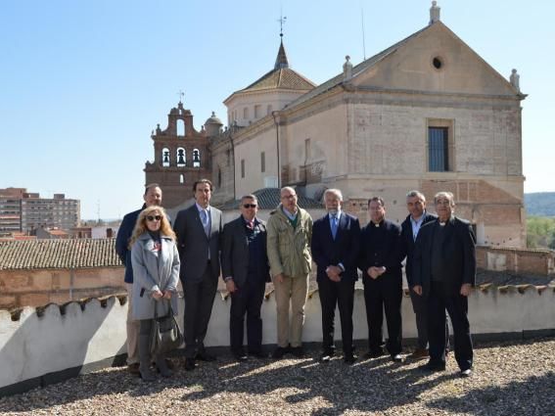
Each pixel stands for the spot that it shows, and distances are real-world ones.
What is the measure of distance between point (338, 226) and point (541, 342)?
3622 millimetres

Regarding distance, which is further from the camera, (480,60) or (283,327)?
(480,60)

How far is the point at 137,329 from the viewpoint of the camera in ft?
21.7

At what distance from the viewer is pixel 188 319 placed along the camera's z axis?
23.2 feet

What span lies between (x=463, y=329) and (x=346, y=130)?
1508 cm

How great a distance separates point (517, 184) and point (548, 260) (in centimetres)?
624

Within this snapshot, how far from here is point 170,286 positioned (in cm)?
641

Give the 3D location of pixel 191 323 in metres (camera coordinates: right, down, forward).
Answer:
(-1.03, 1.39, 7.06)

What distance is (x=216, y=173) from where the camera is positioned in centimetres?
3924

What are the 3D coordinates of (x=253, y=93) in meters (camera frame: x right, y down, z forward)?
(-1.47, -6.88, 35.35)

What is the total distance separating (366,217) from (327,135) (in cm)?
373

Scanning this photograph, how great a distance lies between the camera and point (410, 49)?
2202 centimetres

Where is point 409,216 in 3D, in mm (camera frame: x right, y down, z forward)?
(1710, 114, 7599)

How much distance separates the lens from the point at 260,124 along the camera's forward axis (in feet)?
94.1

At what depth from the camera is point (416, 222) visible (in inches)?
297

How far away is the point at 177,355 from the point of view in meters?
7.54

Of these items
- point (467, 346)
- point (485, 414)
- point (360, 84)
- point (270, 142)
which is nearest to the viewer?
point (485, 414)

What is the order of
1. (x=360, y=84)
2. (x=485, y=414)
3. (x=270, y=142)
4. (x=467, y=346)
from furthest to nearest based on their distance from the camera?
(x=270, y=142) > (x=360, y=84) > (x=467, y=346) > (x=485, y=414)

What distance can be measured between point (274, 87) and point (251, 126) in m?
5.77

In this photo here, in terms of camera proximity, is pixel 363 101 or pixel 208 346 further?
pixel 363 101

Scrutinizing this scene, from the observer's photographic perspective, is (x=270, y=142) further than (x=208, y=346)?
Yes

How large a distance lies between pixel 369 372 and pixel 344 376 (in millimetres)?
352

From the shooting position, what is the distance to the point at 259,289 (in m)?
7.40
